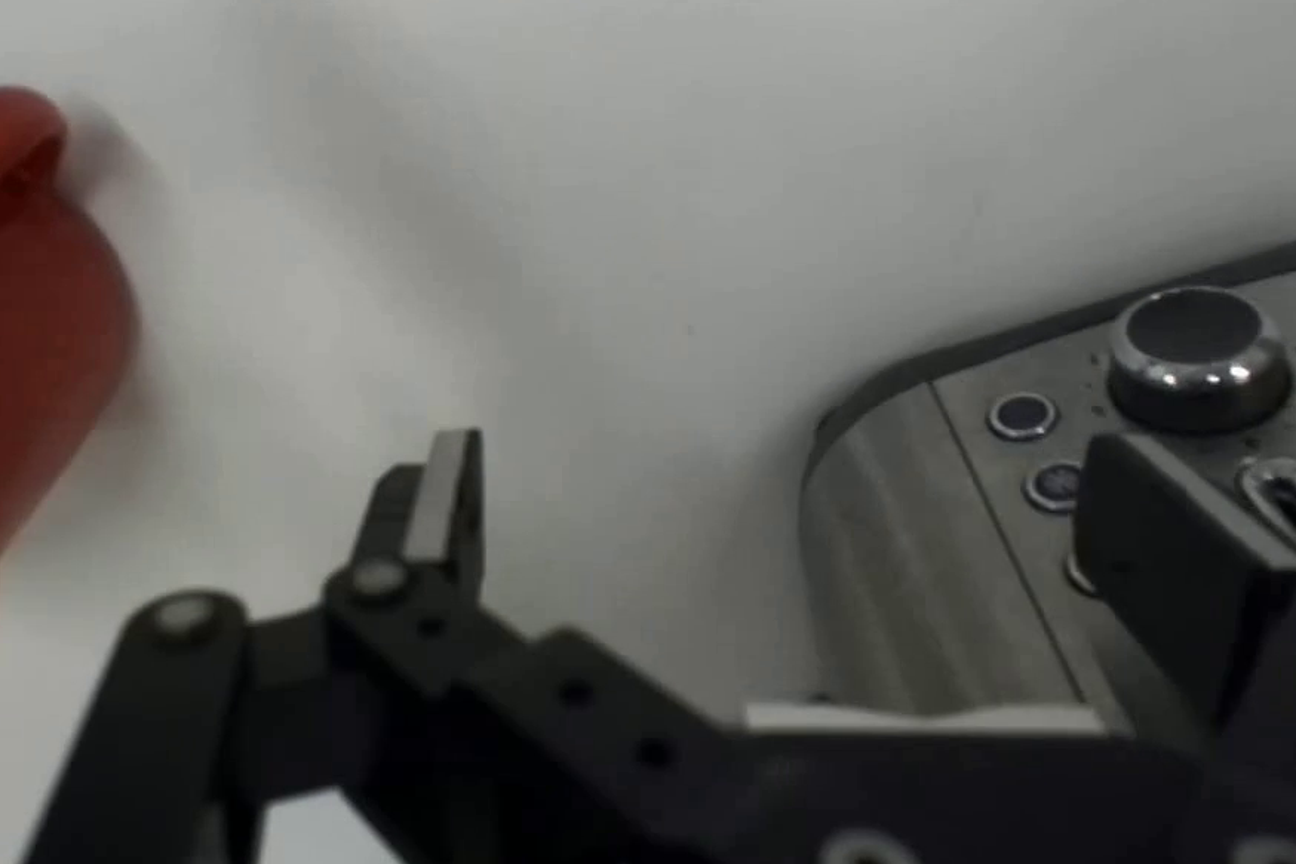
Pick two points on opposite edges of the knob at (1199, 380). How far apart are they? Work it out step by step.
Physical size ≈ 2.6 cm
Opposite edges: (1199, 286), (1199, 434)
Size in pixels = 434 − 286 = 148 px
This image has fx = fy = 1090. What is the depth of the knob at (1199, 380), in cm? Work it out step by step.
Depth = focal length × physical size ÷ size in pixels = 1090 × 2.6 ÷ 148 = 19.1 cm
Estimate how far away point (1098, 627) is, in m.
0.162
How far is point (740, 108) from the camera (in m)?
0.211
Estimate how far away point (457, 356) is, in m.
0.243
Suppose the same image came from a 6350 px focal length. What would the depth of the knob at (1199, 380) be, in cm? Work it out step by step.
Depth = focal length × physical size ÷ size in pixels = 6350 × 2.6 ÷ 148 = 111.6 cm
